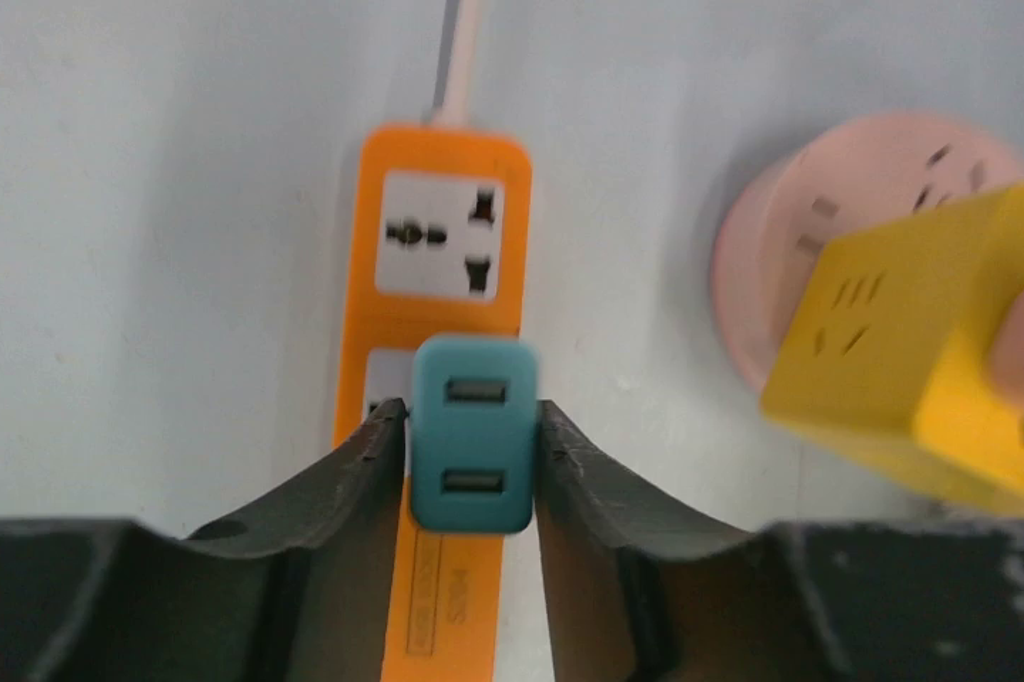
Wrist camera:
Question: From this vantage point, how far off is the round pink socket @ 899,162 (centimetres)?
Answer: 18.2 centimetres

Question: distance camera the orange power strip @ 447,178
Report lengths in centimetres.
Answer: 17.0 centimetres

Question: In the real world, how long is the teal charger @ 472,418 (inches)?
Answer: 1.5 inches

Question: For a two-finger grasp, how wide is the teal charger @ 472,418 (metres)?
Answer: 0.025 metres

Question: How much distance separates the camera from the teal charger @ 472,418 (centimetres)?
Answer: 12.3 centimetres

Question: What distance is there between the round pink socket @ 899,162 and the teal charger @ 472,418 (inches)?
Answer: 6.2 inches

